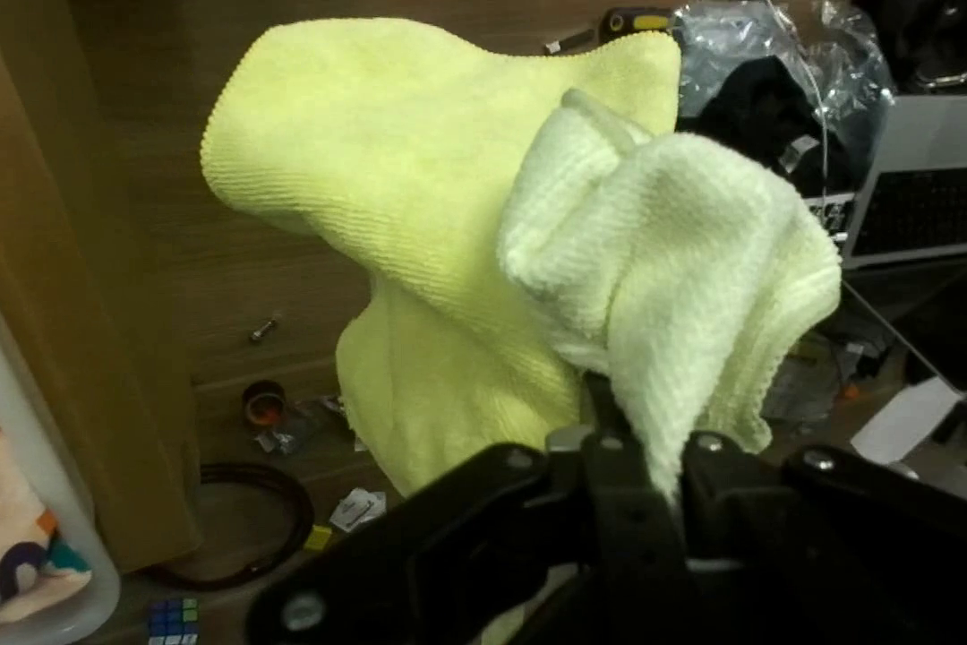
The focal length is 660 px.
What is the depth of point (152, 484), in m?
0.468
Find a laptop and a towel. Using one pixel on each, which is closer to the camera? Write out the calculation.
Laptop: pixel (961, 141), depth ≈ 87.5 cm
Towel: pixel (666, 249), depth ≈ 12.7 cm
Compare the depths: 12.7 < 87.5
Closer: towel
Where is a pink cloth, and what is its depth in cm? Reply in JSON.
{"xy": [5, 570], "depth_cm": 31.5}
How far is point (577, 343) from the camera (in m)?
0.140
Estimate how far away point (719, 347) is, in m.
0.124
